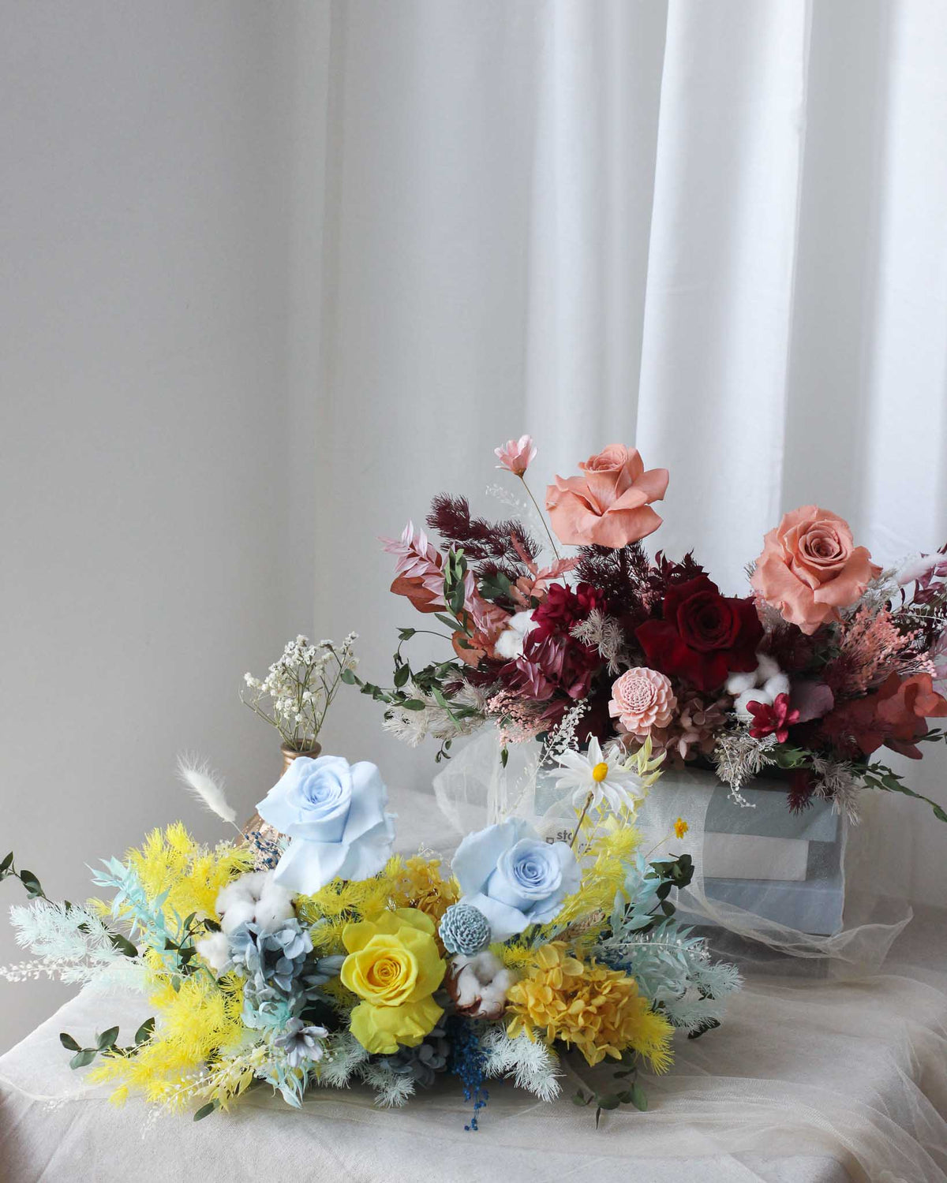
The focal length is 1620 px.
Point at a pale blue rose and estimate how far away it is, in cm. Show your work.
Position in the image: (329, 822)
Edge pixels: (317, 890), (336, 756)
Span in pixels = √((336 - 317)² + (890 - 756)²) = 135 px
Real span ≈ 7.3 cm
Distance = focal length · real span / span in pixels = 1620 · 7.3 / 135 = 87.6 cm
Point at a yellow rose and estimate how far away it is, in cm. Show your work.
Position in the image: (393, 979)
Edge pixels: (390, 1053), (394, 911)
Span in pixels = √((394 - 390)² + (1053 - 911)²) = 142 px
Real span ≈ 7.6 cm
Distance = focal length · real span / span in pixels = 1620 · 7.6 / 142 = 86.7 cm
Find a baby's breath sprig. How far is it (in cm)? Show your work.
Position in the image: (301, 688)
Edge pixels: (270, 724), (349, 633)
Span in pixels = √((349 - 270)² + (724 - 633)²) = 121 px
Real span ≈ 9.5 cm
Distance = focal length · real span / span in pixels = 1620 · 9.5 / 121 = 127.2 cm
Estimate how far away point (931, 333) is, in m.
1.22
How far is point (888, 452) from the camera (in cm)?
124.6
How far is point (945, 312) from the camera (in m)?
1.21
